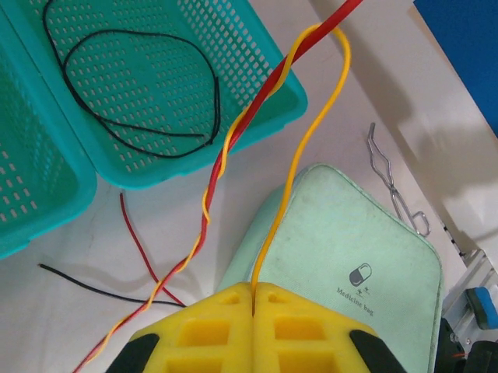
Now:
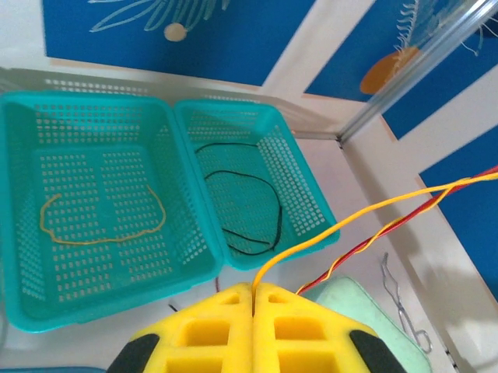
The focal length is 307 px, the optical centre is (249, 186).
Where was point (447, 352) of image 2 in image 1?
[445, 228]
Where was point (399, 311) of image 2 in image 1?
[392, 194]
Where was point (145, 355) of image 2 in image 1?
on the gripper
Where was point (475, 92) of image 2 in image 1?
out of view
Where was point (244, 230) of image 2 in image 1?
[161, 121]
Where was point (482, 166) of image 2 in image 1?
out of view
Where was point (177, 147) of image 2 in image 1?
out of view
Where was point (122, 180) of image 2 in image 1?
out of view
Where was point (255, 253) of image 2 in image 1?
[183, 154]
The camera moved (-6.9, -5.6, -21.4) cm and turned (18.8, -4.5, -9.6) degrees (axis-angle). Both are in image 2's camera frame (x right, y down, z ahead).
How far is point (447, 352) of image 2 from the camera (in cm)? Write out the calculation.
In image 1: (445, 228)
Lens distortion: small
With the camera's turn undone = (445, 228) rotated by (-18.8, 4.5, 9.6) degrees = (489, 389)
Disparity in x = 489 - 447 = 42 px
Pixels from centre = 489 - 249 = 240 px
Depth = (focal length · move right - pixels from centre · move ahead) / disparity = (307 · (-6.9) - 240 · (-21.4)) / 42 = (-2118.3 - (-5136)) / 42 = 3017.7 / 42 = 71.8 cm
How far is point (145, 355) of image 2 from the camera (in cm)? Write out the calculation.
In image 1: it moves with the camera, so can't triangulate
Depth by eye ≈ 5.7 cm
